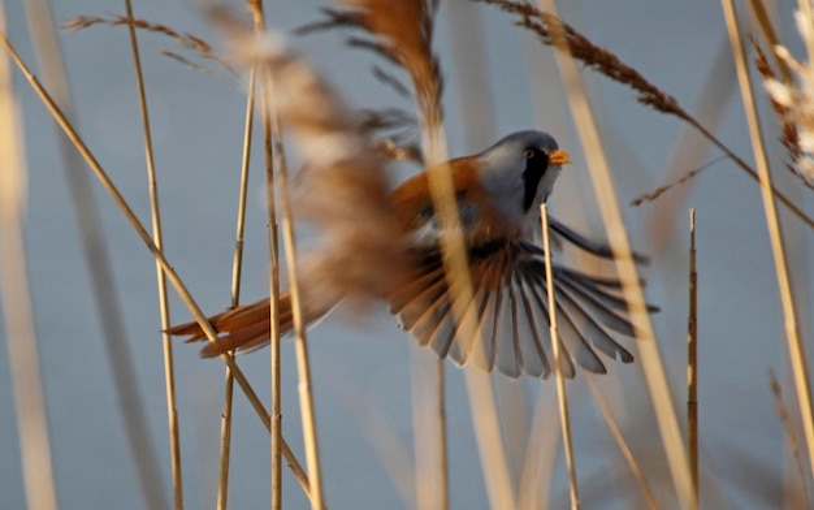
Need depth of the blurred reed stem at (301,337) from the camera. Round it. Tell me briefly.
0.48 m.

